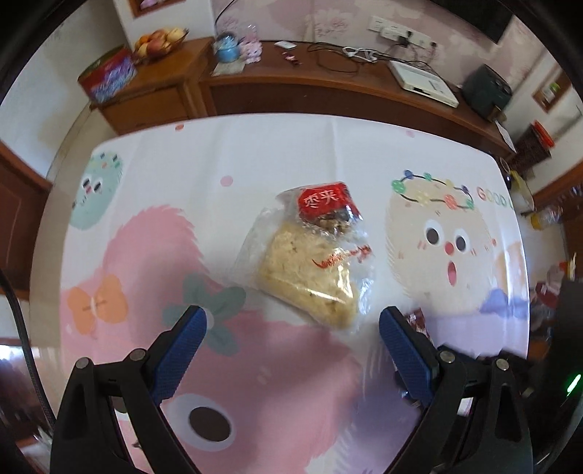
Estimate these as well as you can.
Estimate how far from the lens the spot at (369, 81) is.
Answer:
Around 27.5 in
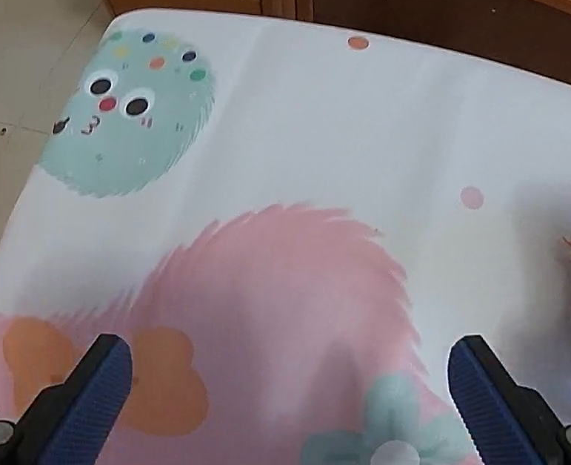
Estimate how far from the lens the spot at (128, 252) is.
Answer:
Around 8.3 in
